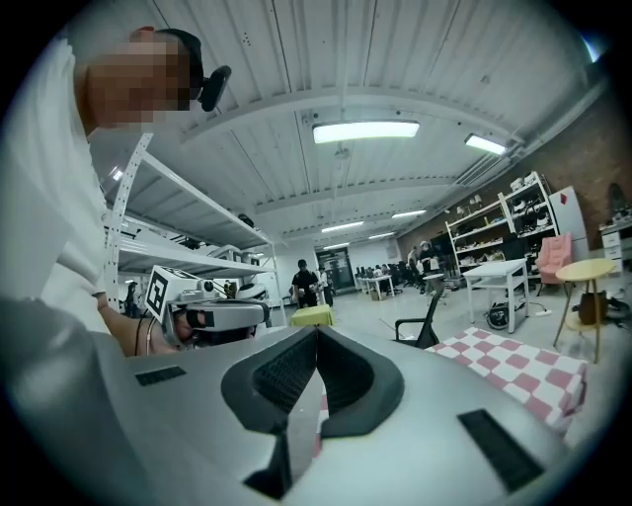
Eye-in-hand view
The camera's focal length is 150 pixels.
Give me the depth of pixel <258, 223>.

Approximately 368.7 cm.

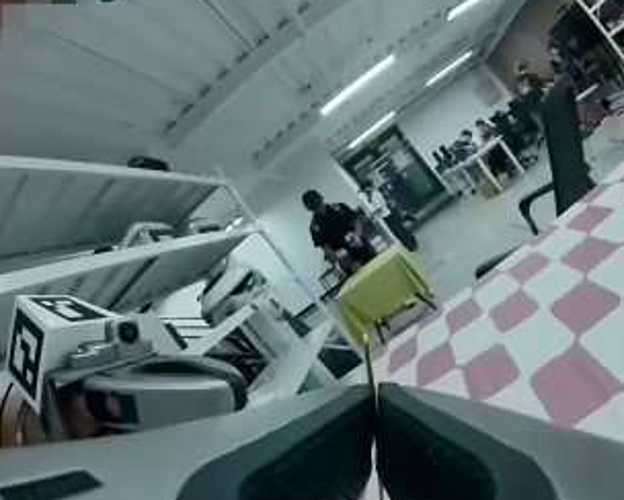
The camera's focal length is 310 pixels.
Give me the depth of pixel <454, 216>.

Approximately 436.9 cm.

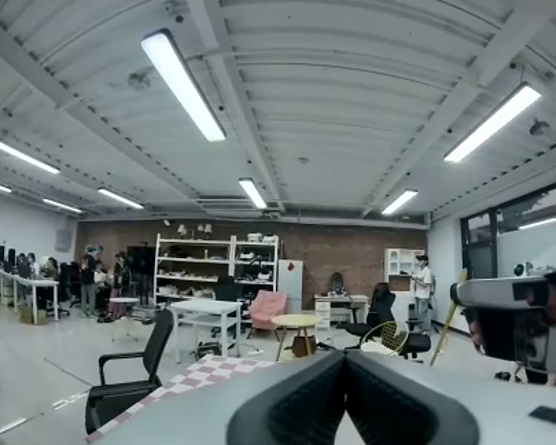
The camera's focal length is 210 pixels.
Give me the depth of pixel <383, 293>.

Approximately 235.3 cm.

